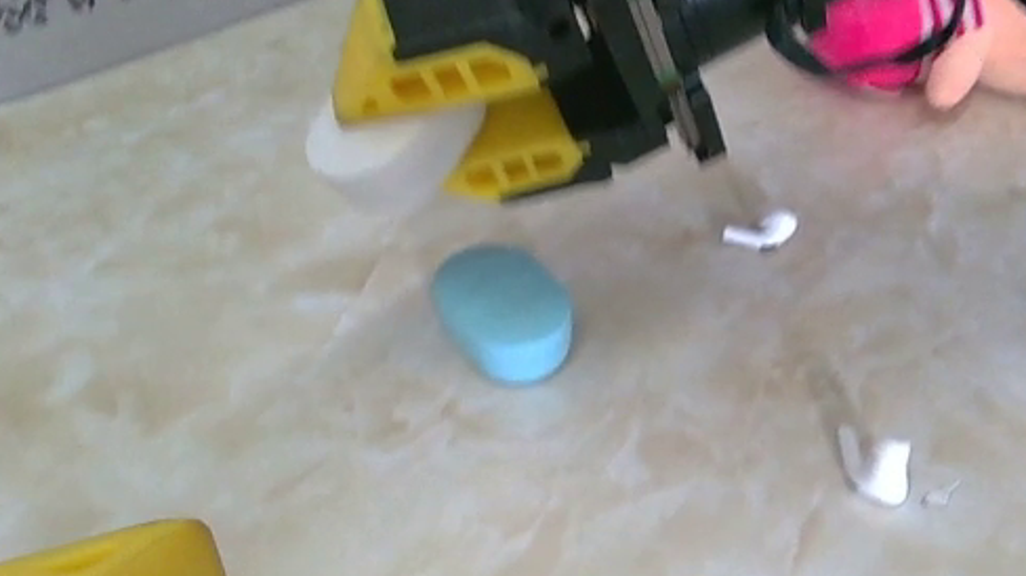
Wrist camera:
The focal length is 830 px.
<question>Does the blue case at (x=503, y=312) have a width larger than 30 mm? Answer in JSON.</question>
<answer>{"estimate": true}</answer>
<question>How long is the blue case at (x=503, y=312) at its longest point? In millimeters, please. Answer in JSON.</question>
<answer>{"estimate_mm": 61}</answer>
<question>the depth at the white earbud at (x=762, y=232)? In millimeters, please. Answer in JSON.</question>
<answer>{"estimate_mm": 364}</answer>
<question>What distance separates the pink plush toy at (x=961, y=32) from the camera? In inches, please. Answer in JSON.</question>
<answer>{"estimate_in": 17.2}</answer>
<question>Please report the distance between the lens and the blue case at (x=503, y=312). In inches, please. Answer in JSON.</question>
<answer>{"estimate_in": 11.6}</answer>
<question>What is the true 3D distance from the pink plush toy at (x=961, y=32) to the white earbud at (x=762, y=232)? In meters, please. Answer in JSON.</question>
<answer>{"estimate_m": 0.176}</answer>
